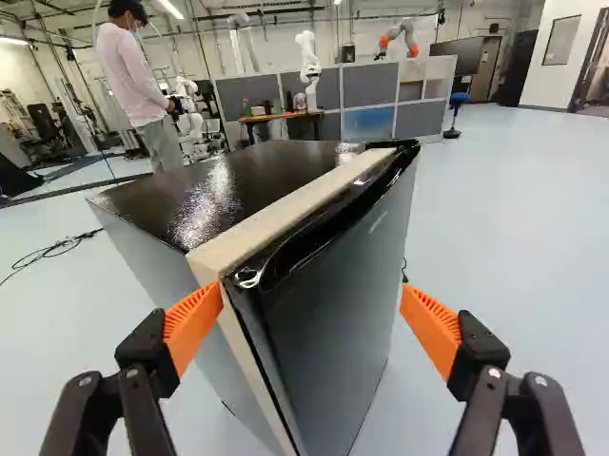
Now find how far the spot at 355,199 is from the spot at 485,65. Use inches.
about 406.0 in
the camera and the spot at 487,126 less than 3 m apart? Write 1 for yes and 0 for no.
0
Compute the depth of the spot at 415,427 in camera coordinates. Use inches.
about 27.7 in
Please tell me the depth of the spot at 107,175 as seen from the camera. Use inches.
about 163.7 in
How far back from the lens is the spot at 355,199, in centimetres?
about 29.6 cm
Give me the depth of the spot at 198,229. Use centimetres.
about 24.4 cm
